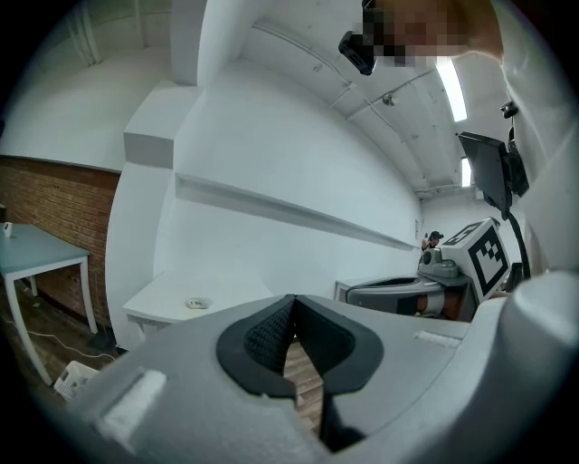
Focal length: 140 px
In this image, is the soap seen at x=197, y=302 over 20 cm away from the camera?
Yes.
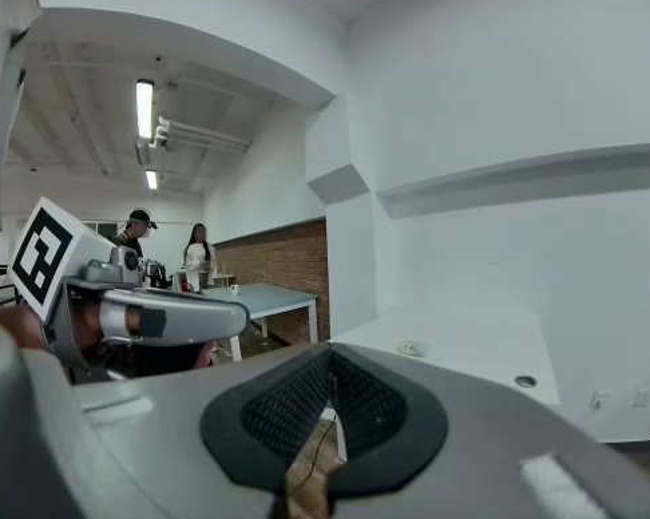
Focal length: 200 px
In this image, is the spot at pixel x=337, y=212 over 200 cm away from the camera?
No.
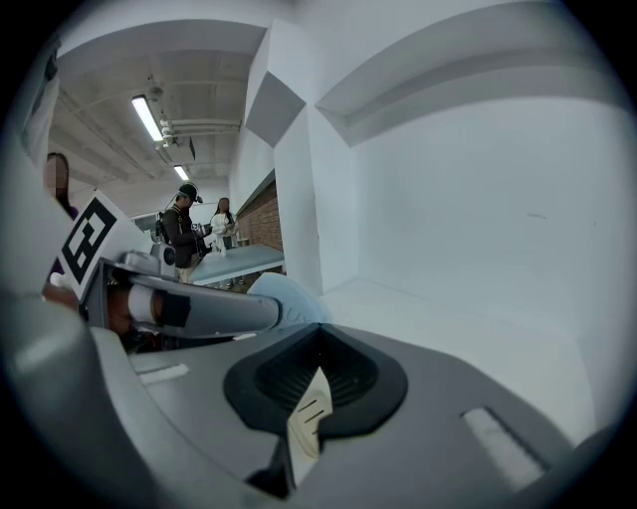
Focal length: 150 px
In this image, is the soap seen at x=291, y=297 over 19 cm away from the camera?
No.
